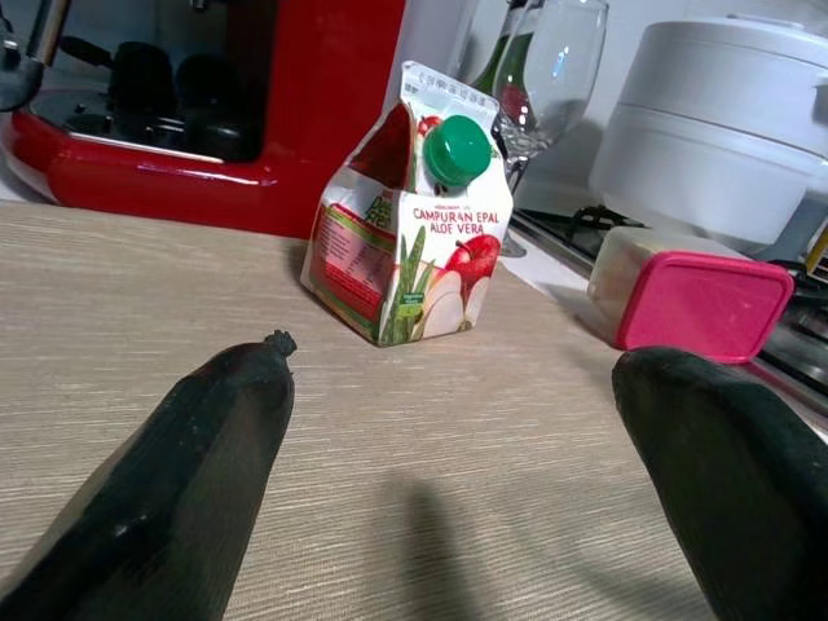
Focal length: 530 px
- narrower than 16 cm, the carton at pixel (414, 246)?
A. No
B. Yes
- B
